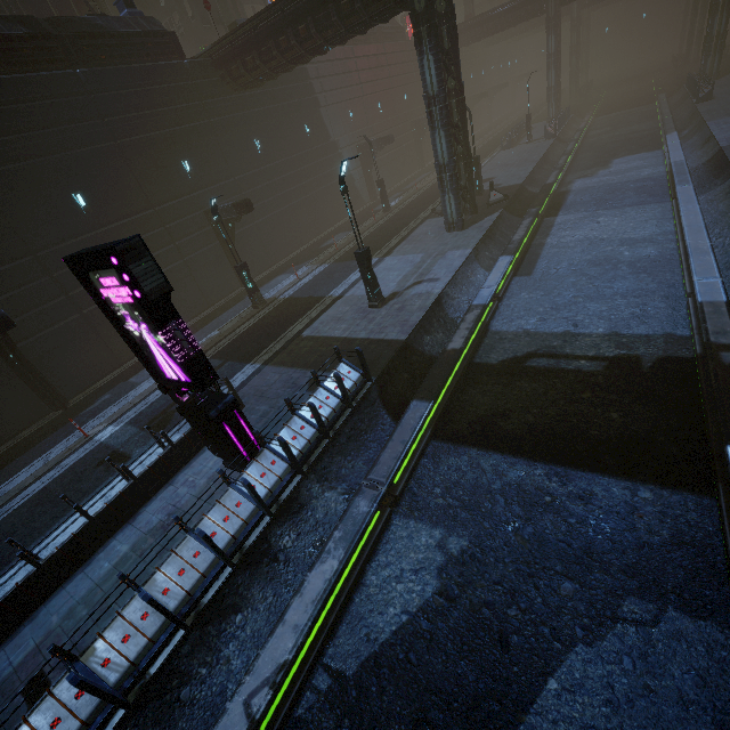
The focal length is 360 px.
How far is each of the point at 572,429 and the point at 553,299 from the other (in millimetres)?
6888

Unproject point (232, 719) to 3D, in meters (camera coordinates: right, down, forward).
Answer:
(-2.09, 5.56, 5.73)

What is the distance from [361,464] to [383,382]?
286 cm

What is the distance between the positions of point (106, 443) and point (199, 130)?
1810 cm

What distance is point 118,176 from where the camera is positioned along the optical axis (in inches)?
709

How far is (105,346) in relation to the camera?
59.5ft

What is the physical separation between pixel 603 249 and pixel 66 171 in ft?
79.2

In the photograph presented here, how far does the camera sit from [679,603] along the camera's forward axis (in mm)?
5883

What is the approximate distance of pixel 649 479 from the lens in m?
7.60

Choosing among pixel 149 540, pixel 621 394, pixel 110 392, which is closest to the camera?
pixel 149 540

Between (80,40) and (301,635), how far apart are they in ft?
82.0

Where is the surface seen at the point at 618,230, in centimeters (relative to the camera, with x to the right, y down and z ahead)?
(1209, -639, 1739)

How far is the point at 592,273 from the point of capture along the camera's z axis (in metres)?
14.9

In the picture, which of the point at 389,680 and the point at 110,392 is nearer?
the point at 389,680

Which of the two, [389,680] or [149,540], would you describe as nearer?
[389,680]

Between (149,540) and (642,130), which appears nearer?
(149,540)

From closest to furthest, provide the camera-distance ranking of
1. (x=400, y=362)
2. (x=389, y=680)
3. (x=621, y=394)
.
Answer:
(x=389, y=680), (x=621, y=394), (x=400, y=362)

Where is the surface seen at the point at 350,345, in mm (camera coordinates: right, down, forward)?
(-532, -744, 13609)

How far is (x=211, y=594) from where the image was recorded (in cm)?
709

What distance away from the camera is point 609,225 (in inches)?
716

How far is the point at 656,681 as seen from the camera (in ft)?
17.3

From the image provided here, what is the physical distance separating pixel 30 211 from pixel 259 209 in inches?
489

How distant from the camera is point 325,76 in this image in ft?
96.2
